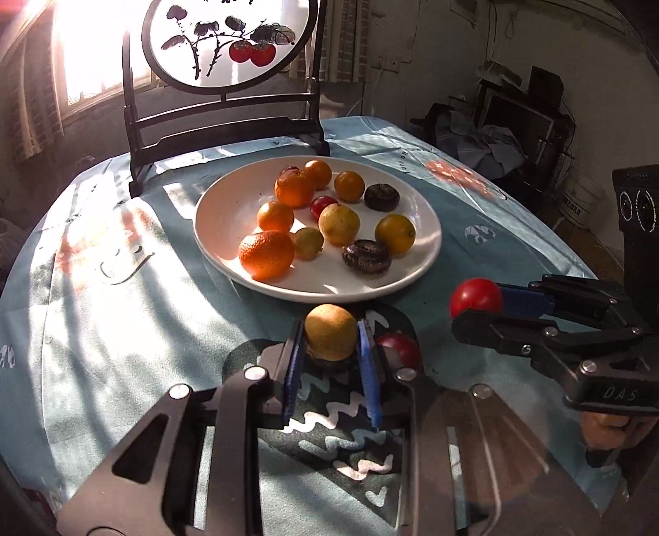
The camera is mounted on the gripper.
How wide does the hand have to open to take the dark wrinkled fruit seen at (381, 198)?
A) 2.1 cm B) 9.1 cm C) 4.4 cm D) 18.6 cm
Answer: C) 4.4 cm
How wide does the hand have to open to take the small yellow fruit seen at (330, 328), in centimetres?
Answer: 2.4 cm
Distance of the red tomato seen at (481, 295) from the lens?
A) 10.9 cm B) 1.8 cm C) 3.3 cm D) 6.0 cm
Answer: A) 10.9 cm
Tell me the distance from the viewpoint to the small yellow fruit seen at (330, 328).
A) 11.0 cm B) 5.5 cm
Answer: A) 11.0 cm
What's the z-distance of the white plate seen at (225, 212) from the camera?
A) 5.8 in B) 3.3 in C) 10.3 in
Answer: C) 10.3 in
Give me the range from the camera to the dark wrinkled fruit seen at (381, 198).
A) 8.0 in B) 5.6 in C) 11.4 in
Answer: C) 11.4 in
